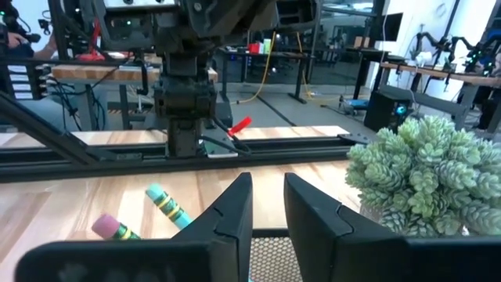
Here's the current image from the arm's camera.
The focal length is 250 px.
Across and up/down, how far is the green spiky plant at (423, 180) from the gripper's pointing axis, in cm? 12.8 centimetres right and 4.5 centimetres down
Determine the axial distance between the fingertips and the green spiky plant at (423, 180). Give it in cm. about 8.0 centimetres
